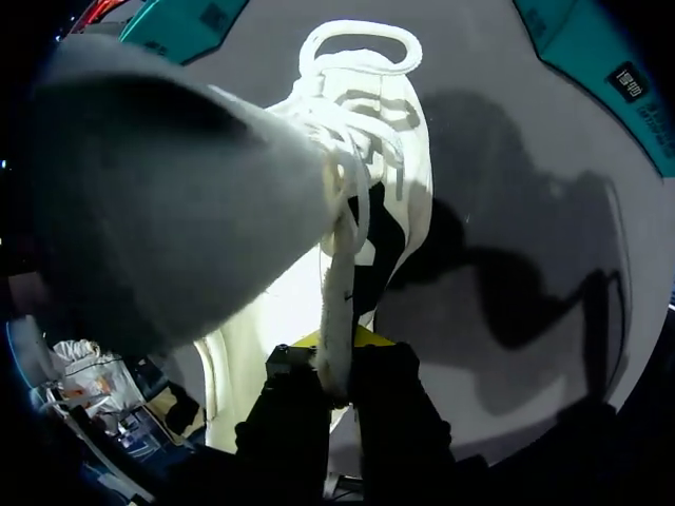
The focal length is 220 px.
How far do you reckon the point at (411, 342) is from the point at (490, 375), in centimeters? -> Roughly 10 cm in a straight line.
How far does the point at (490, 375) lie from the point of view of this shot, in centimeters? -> Estimated at 15 cm.
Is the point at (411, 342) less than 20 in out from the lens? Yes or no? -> Yes
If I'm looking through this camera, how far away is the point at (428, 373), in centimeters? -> Maybe 16 cm.
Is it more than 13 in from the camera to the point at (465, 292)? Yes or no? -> No
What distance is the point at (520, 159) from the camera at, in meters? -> Looks like 0.12 m.
